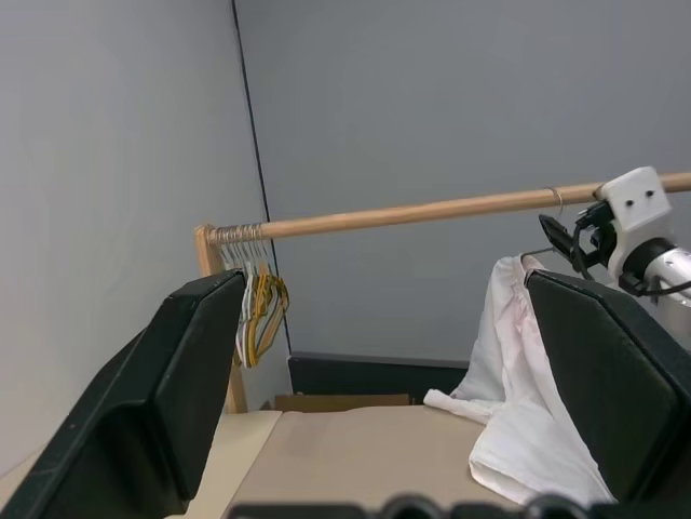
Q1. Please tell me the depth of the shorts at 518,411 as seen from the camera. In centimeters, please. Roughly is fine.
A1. approx. 59cm

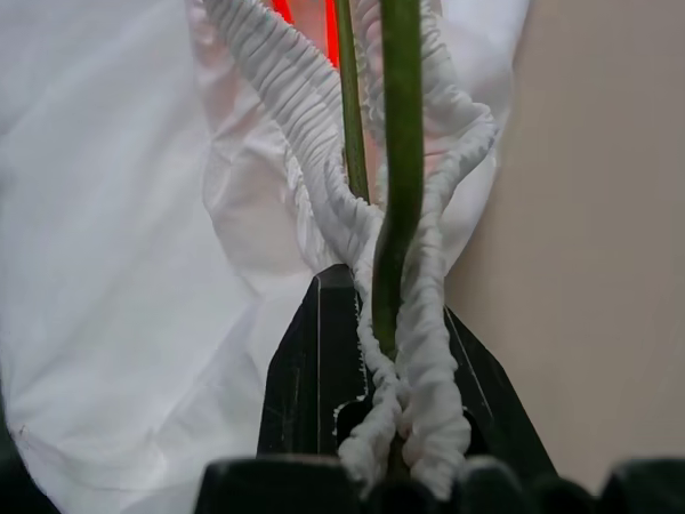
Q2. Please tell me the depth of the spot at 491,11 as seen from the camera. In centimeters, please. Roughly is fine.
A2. approx. 20cm

